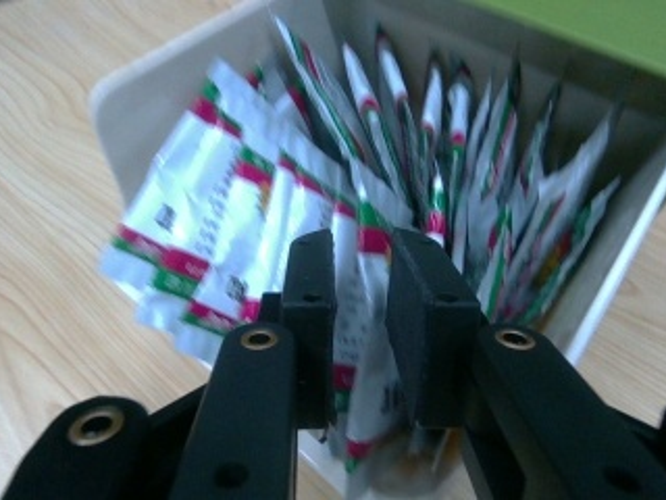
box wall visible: true
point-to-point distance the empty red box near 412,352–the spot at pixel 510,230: no empty red box in this image
